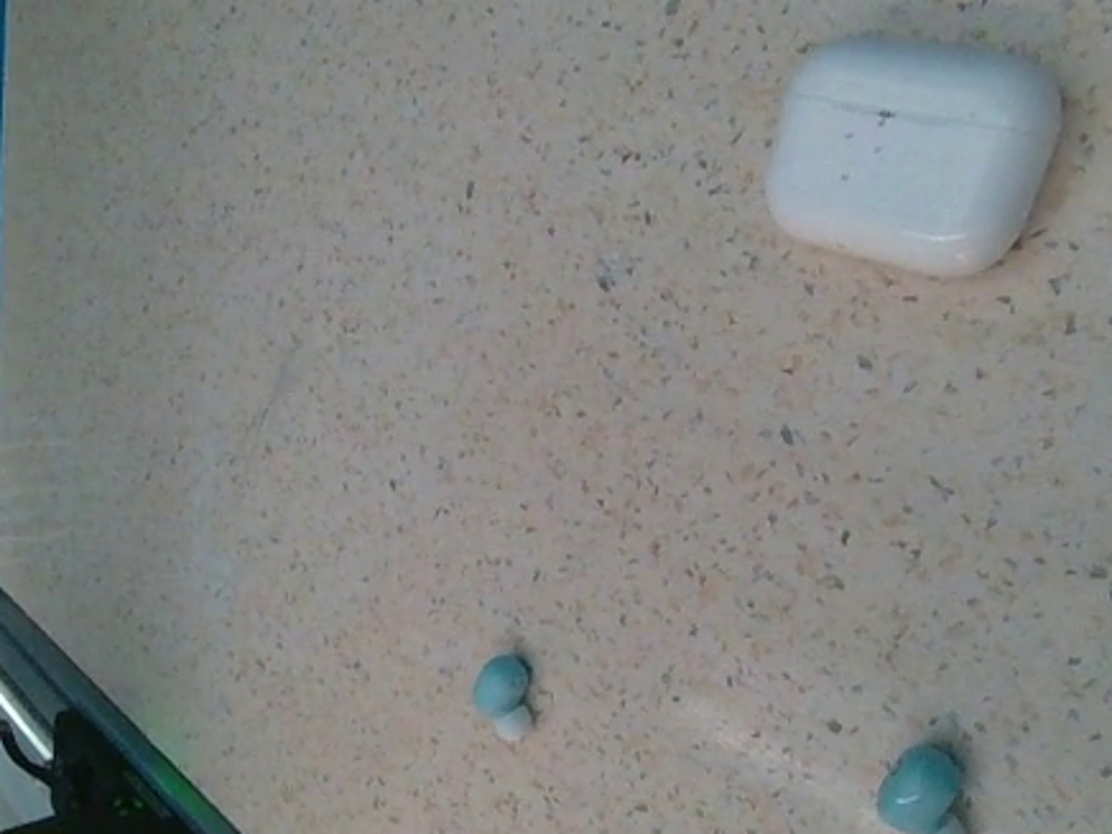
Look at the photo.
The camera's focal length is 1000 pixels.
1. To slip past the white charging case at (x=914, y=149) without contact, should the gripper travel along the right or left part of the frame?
Left
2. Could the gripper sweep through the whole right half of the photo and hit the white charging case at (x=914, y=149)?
Yes
